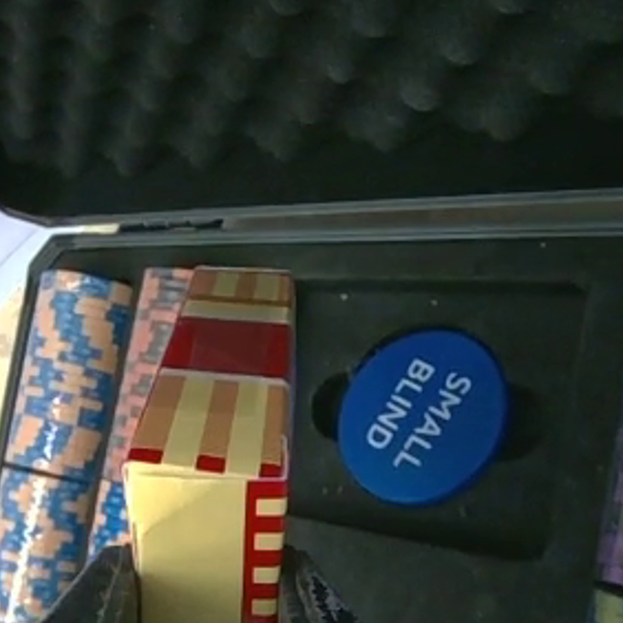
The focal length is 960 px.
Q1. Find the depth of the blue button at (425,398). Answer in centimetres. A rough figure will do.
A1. about 26 cm

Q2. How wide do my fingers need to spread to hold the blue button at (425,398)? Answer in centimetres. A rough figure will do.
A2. about 5 cm

